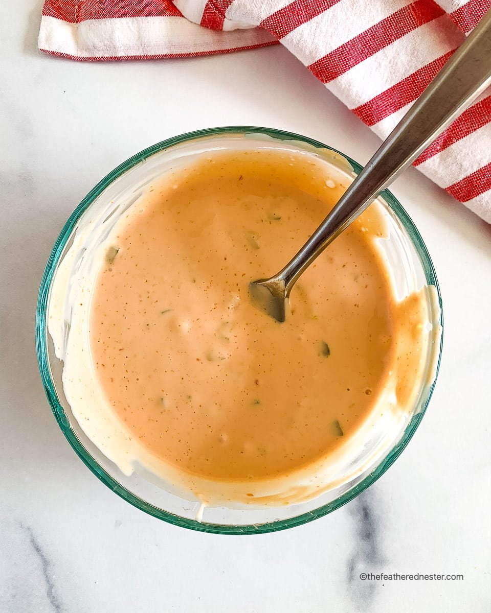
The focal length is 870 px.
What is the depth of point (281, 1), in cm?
31.9
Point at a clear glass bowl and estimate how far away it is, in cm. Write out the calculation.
Location: (121, 197)
Edges: (226, 531), (238, 126)
Apparent size = √((238 - 226)² + (531 - 126)²) = 405 px
Actual size ≈ 14.6 cm
Depth = focal length · actual size / apparent size = 870 · 14.6 / 405 = 31.4 cm
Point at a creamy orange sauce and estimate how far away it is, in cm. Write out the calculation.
Location: (232, 346)
Edges: (171, 174), (318, 461)
Apparent size = √((318 - 171)² + (461 - 174)²) = 322 px
Actual size ≈ 12.1 cm
Depth = focal length · actual size / apparent size = 870 · 12.1 / 322 = 32.7 cm
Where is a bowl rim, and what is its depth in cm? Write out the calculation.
Location: (63, 417)
Edges: (143, 150), (284, 527)
Apparent size = √((284 - 143)² + (527 - 150)²) = 403 px
Actual size ≈ 14.2 cm
Depth = focal length · actual size / apparent size = 870 · 14.2 / 403 = 30.7 cm
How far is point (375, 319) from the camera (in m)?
0.33
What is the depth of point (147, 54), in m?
0.33
